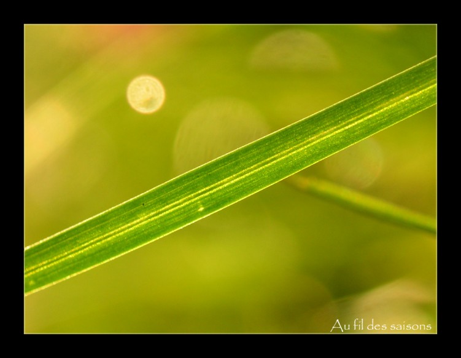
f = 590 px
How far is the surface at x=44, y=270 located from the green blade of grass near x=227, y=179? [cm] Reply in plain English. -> They're about 2.4 centimeters apart.
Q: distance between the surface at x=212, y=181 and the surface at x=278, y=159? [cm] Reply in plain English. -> approx 0.8 centimeters
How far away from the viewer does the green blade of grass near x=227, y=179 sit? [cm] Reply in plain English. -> It's 6.6 centimeters away.
